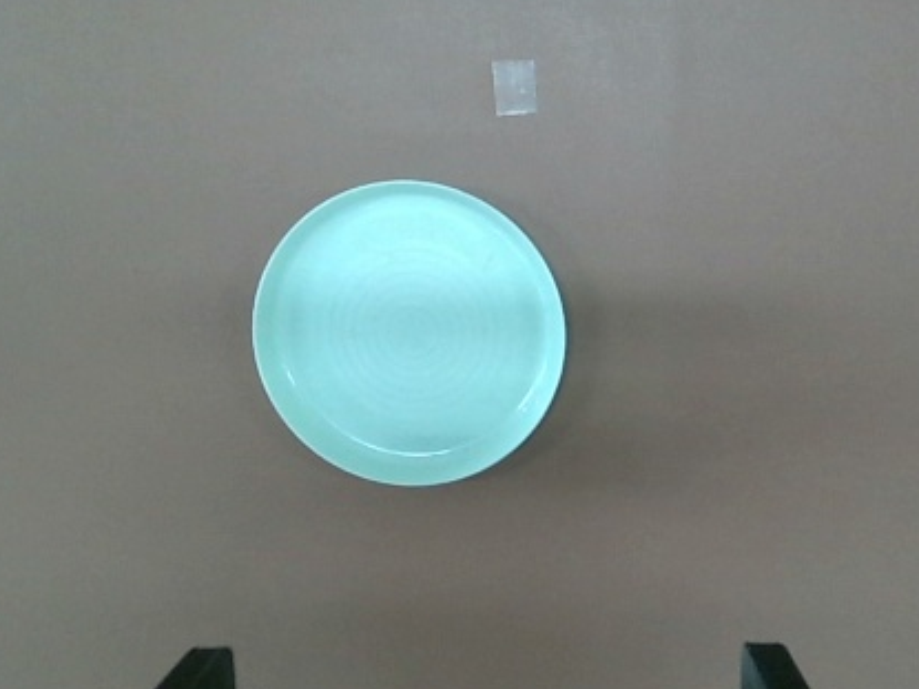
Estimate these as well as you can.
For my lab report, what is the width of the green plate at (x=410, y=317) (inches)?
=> 7.3in
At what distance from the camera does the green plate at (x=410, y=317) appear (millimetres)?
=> 522mm
